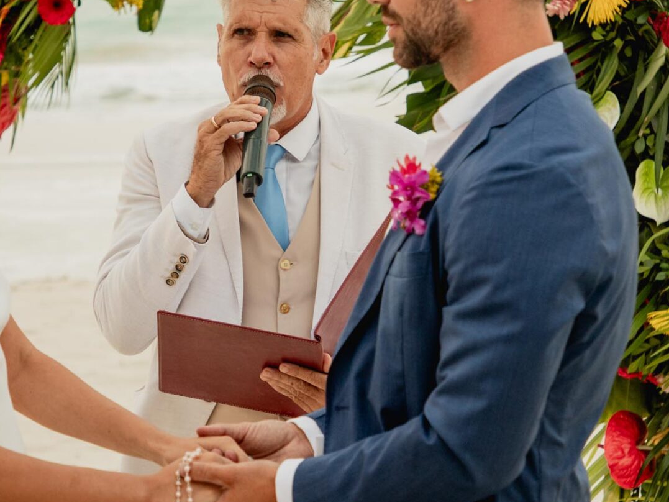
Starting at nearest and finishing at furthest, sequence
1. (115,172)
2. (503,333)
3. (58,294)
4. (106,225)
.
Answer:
(503,333) → (58,294) → (106,225) → (115,172)

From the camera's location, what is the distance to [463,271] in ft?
5.82

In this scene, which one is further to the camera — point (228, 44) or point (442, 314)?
point (228, 44)

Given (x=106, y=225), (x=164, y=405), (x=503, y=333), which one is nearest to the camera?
(x=503, y=333)

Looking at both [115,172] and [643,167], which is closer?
[643,167]

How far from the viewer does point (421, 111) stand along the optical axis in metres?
3.39

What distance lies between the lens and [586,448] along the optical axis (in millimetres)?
3683

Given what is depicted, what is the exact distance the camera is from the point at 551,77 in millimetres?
1912

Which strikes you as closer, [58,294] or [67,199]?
[58,294]

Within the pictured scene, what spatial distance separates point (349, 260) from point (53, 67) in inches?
49.1

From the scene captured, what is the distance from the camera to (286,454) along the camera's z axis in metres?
2.37

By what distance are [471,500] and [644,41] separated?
1.70m

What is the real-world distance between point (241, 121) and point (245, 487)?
2.73 ft

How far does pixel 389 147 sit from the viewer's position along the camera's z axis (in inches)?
123

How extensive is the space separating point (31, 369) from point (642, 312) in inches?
57.4

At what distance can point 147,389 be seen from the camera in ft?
10.0

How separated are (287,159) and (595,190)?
138 centimetres

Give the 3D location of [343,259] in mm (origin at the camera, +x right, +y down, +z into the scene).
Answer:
(19, 18, 2968)

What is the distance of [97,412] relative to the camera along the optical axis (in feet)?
8.92

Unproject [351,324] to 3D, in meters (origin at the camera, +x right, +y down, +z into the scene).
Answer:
(0.02, 0.11, 2.02)

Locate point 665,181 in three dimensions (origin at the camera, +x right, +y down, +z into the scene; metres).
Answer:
(0.78, -0.17, 3.15)

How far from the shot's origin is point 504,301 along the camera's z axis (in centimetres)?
173

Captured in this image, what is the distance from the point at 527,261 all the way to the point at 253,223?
1.36 meters
